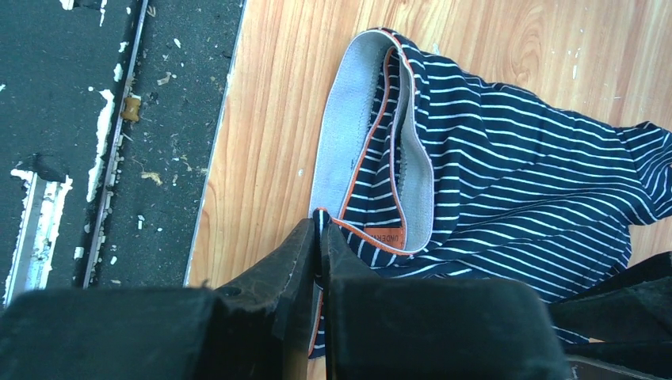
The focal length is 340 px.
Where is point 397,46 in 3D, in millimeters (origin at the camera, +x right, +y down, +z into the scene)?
(28, -61, 146)

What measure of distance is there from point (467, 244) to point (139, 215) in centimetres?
16.6

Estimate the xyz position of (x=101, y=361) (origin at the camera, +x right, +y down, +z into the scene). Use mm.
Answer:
(-20, 15, 30)

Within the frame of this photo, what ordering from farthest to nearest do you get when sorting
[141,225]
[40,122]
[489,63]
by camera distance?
1. [489,63]
2. [141,225]
3. [40,122]

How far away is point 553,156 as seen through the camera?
8.13 inches

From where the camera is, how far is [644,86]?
0.26m

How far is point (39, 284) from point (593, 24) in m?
0.34

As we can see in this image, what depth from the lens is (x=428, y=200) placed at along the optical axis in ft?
0.48

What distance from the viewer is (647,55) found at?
25.5 centimetres

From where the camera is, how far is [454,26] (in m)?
0.18

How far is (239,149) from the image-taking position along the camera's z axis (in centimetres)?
14.8

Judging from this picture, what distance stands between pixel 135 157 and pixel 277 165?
0.06m

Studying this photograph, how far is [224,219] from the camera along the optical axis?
0.15 metres

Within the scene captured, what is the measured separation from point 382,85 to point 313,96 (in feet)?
0.11

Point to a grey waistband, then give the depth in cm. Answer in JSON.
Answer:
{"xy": [349, 134], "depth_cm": 16.4}

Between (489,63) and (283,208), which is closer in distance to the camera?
(283,208)

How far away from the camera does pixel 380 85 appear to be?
165mm

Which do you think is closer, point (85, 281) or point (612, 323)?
point (85, 281)
